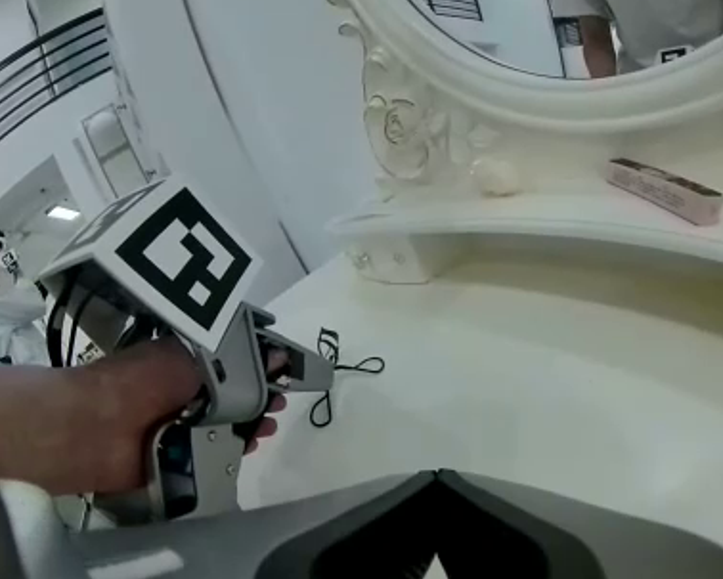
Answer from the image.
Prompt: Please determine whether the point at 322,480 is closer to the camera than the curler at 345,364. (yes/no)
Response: Yes

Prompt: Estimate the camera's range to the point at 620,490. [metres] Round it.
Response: About 0.09 metres

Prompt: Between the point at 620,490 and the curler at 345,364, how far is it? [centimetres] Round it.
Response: About 26 centimetres

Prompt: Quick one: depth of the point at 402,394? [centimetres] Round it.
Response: About 22 centimetres

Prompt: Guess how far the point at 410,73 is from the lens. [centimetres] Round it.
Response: About 32 centimetres

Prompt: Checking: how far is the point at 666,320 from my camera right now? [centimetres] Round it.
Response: About 15 centimetres

